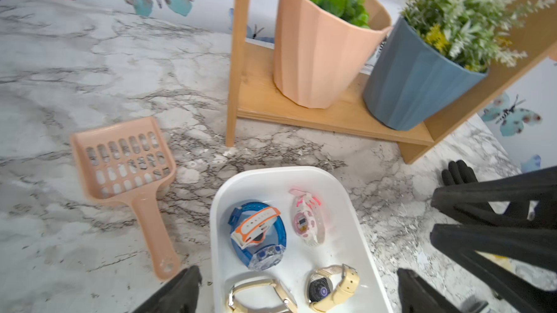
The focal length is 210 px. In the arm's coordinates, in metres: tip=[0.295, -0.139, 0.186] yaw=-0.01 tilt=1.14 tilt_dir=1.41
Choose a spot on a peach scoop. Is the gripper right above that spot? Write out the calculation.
Peach scoop: at (125, 171)
Going straight down, the gripper lands at: (247, 306)
Gap right in the image ≈ -0.169 m
Gap up in the image ≈ 0.128 m
Image right, in the arm's axes = (cos(yaw), sin(yaw)) = (cos(-0.01), sin(-0.01)) = (1.000, -0.010)
Image up, in the arm's axes = (-sin(yaw), cos(yaw)) = (0.010, 1.000)
Move = gap right × image right + gap up × image up = -0.169 × (1.000, -0.010) + 0.128 × (0.010, 1.000) = (-0.168, 0.130) m
Goal = tip + move = (0.295, -0.139) + (-0.168, 0.130) = (0.127, -0.009) m
Distance to move = √((-0.168)² + 0.130²) = 0.212 m
Lined up (within 0.02 m)? 0.212 ≥ 0.02, so no
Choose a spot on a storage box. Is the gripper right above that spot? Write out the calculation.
Storage box: at (276, 171)
Going straight down, the gripper lands at: (247, 306)
Gap right in the image ≈ 0.009 m
Gap up in the image ≈ 0.124 m
Image right, in the arm's axes = (cos(yaw), sin(yaw)) = (cos(-0.01), sin(-0.01)) = (1.000, -0.010)
Image up, in the arm's axes = (-sin(yaw), cos(yaw)) = (0.010, 1.000)
Move = gap right × image right + gap up × image up = 0.009 × (1.000, -0.010) + 0.124 × (0.010, 1.000) = (0.010, 0.124) m
Goal = tip + move = (0.295, -0.139) + (0.010, 0.124) = (0.305, -0.015) m
Distance to move = √(0.010² + 0.124²) = 0.124 m
Lined up (within 0.02 m)? 0.124 ≥ 0.02, so no
